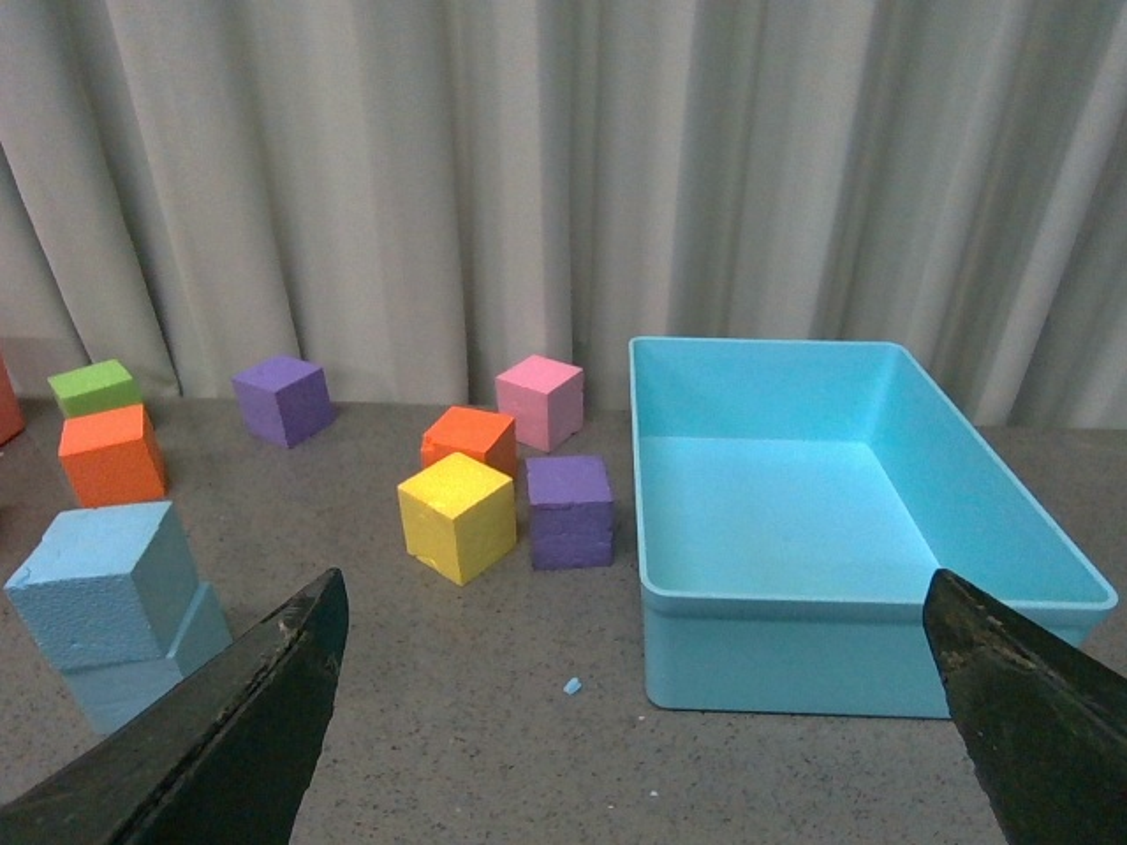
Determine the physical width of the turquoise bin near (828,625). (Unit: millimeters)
279 mm

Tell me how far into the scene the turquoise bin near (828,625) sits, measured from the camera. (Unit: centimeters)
35.3 cm

